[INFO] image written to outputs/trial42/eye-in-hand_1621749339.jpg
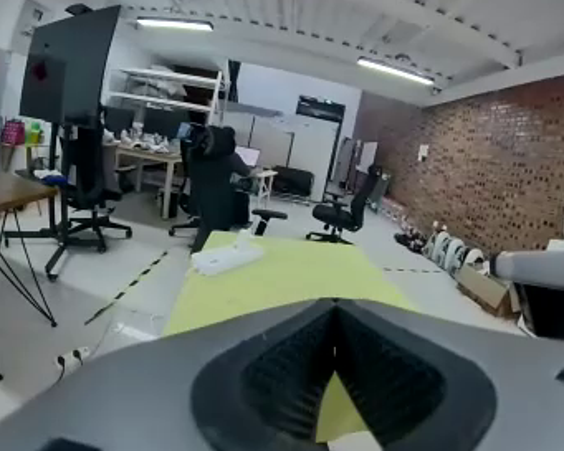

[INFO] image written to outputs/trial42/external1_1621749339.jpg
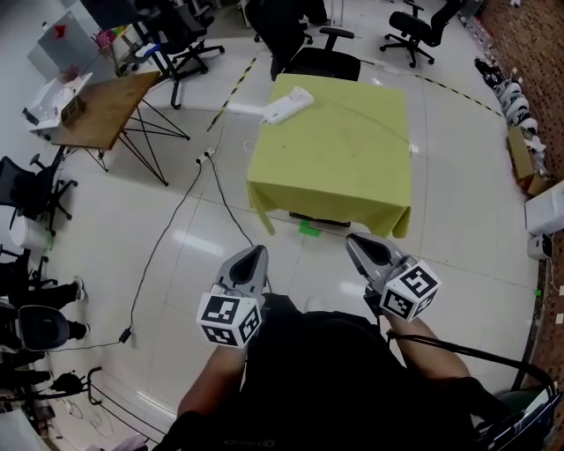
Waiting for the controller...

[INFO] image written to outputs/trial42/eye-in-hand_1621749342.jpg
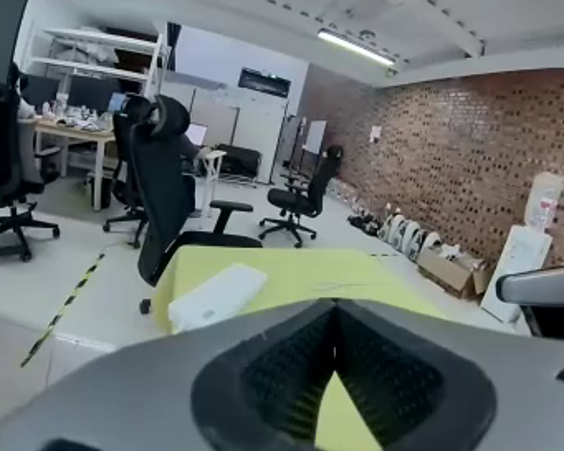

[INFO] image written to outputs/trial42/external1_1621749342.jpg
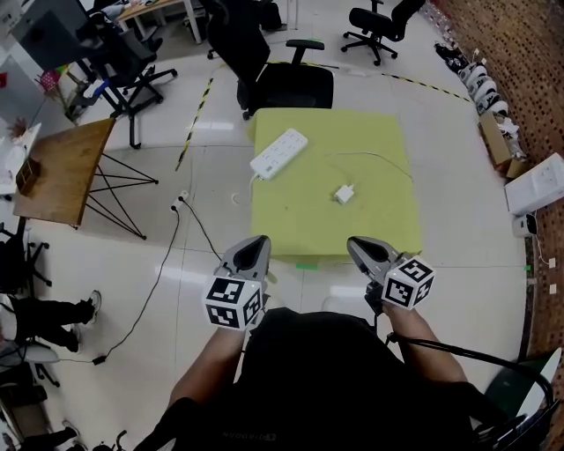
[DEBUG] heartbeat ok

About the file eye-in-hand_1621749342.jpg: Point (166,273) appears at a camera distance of 2.3 feet.
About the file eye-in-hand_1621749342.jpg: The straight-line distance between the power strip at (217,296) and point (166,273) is 1.0 feet.
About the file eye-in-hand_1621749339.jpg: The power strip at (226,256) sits 2.4 feet from the camera.
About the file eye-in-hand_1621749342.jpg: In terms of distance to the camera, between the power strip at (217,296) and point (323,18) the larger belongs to point (323,18).
